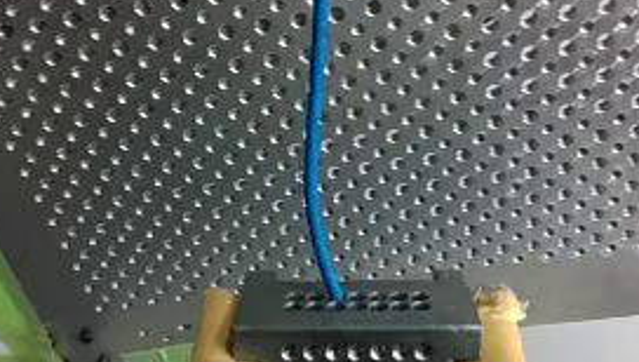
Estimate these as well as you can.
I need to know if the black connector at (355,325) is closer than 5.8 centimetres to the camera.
no
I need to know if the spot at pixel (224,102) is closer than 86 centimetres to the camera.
yes
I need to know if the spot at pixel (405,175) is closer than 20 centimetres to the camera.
no
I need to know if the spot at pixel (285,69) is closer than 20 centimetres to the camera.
no
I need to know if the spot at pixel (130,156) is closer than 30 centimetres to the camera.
no
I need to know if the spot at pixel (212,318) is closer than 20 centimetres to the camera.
yes
